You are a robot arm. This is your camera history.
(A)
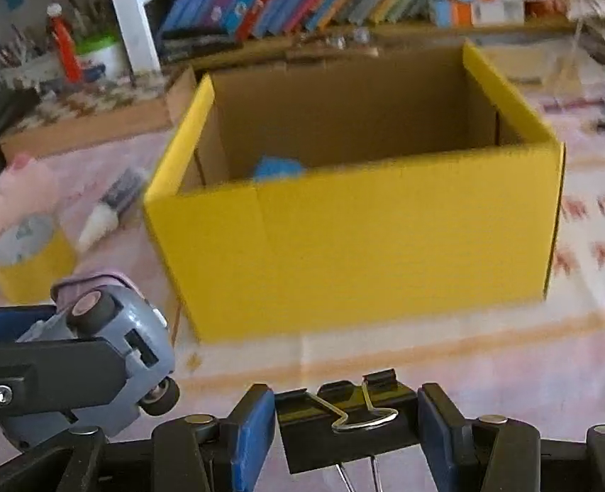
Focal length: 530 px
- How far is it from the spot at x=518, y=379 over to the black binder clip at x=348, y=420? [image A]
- Close to 8 inches.
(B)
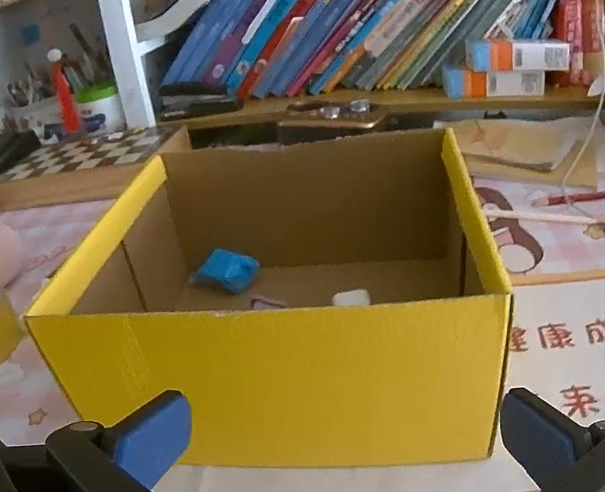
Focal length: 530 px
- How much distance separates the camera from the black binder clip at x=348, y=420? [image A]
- It's roughly 5 inches from the lens.
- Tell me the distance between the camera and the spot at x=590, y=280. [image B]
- I'd estimate 15 inches.
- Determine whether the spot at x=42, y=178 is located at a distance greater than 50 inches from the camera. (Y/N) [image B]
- N
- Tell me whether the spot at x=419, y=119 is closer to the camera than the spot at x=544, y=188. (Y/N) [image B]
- N
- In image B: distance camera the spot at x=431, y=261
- Maybe 17 inches.
